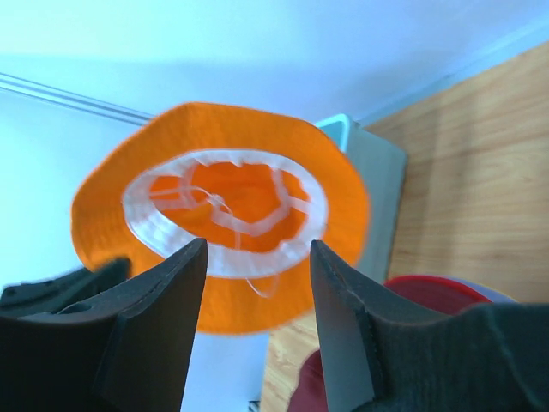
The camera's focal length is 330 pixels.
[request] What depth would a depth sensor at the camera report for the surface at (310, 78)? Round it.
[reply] 24 inches
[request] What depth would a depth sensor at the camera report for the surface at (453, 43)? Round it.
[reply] 18 inches
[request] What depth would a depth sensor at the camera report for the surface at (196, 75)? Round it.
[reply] 26 inches
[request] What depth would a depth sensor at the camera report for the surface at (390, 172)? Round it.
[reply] 22 inches
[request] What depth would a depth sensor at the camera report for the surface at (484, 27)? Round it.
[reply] 17 inches
